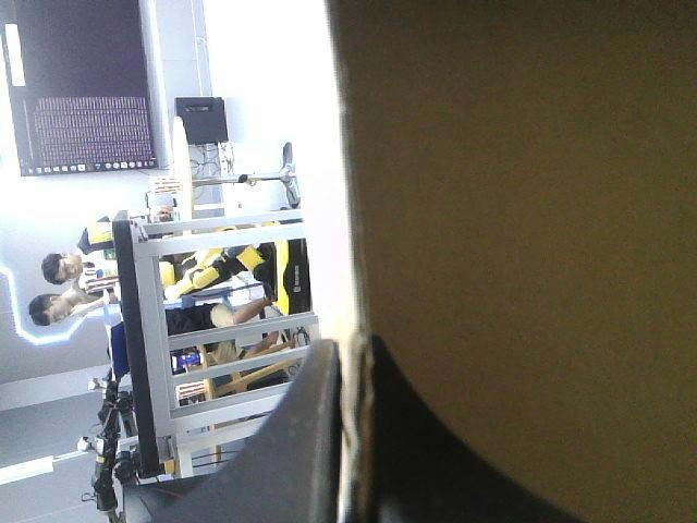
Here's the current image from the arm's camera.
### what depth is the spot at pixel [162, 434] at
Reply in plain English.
Depth: 1.63 m.

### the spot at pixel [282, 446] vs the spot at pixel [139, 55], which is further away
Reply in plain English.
Farther: the spot at pixel [139, 55]

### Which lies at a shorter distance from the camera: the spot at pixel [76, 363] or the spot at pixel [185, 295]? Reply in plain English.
Going with the spot at pixel [185, 295].

